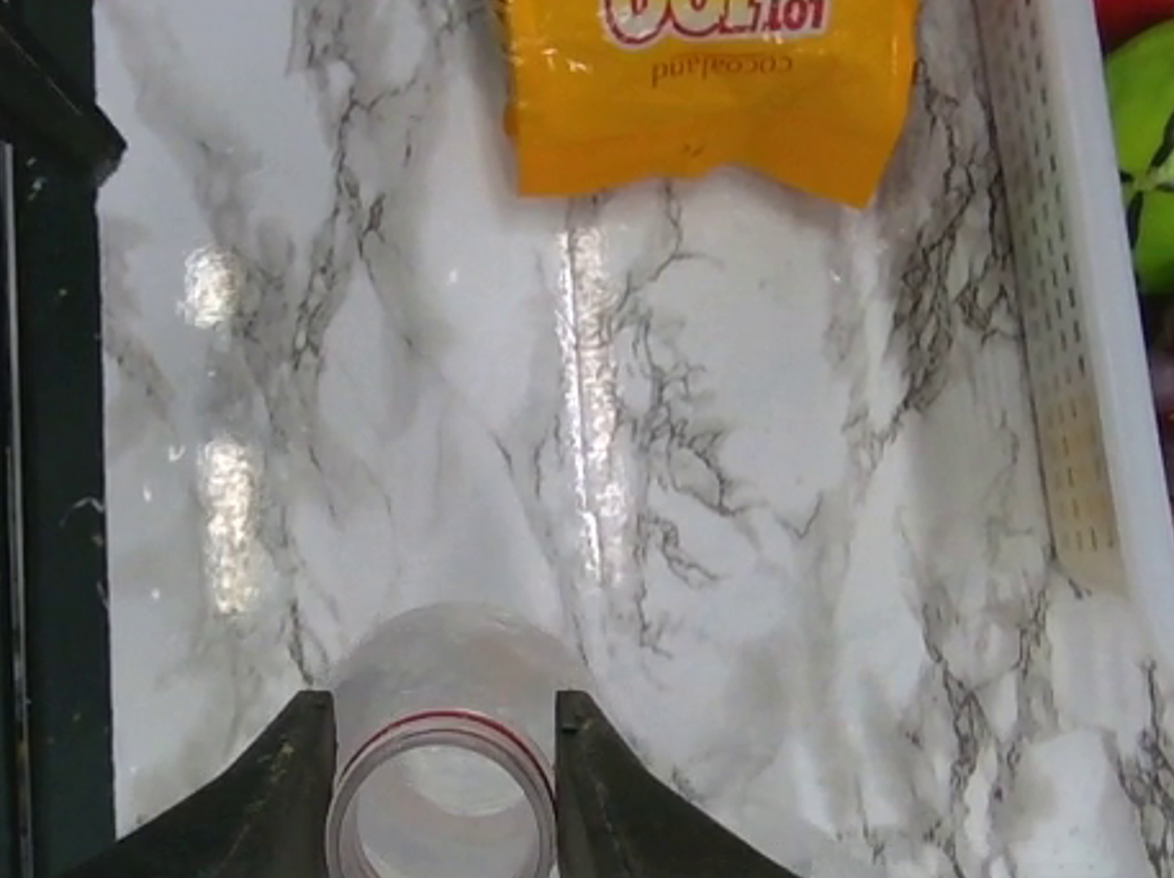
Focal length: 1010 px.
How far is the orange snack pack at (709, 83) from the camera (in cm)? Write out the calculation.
True size ≈ 12.5 cm
Edges: (509, 83), (910, 83)
Size in pixels = 910 - 509 = 401 px
Depth = focal length · true size / size in pixels = 1010 · 12.5 / 401 = 31.5 cm
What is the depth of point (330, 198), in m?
0.37
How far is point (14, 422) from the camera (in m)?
0.36
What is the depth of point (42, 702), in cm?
36.4
